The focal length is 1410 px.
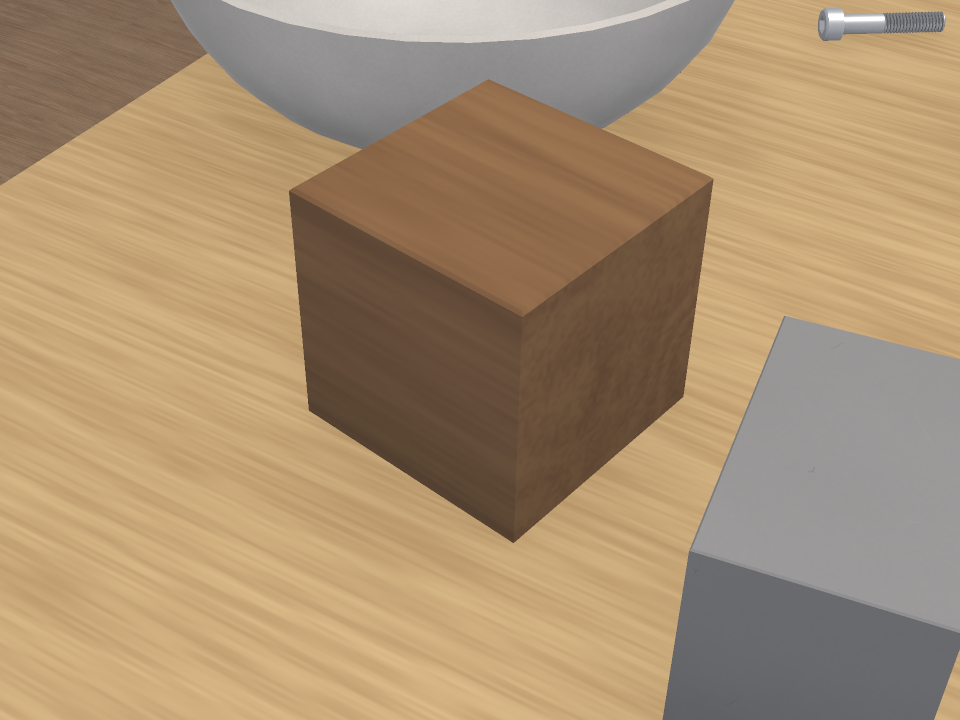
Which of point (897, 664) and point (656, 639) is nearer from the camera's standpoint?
point (897, 664)

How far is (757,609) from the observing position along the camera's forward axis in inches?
7.59

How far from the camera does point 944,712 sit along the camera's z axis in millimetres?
234

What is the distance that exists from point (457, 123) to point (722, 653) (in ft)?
0.388

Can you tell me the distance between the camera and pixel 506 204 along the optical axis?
25.0cm

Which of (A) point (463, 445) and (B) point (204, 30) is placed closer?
(A) point (463, 445)

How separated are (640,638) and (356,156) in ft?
0.332

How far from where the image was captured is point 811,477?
0.661 ft

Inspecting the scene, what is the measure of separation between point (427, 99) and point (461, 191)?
62mm

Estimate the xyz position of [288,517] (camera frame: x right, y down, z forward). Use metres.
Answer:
(-0.036, 0.030, 0.266)

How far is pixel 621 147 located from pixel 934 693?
0.389ft

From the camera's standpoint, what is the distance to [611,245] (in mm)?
240

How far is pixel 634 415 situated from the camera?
10.92 inches

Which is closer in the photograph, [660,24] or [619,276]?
[619,276]

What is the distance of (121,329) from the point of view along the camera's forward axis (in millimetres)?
308

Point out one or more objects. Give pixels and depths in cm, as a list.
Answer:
- bolt [876,23]: 41.0 cm

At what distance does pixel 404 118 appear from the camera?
12.37 inches

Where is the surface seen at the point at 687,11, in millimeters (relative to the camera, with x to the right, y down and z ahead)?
(46, -77, 313)
